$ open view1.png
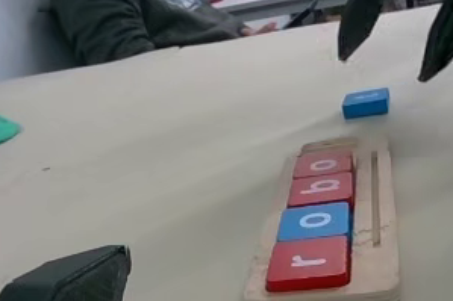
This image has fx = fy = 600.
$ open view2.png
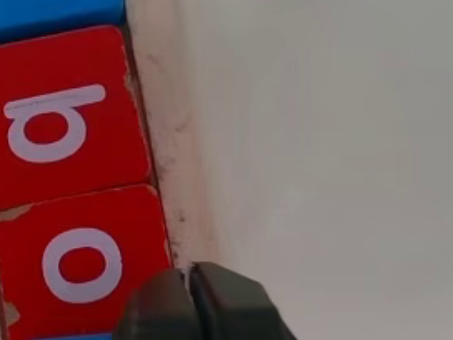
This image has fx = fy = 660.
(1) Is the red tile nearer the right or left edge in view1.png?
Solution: Right
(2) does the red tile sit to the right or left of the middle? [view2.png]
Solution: Left
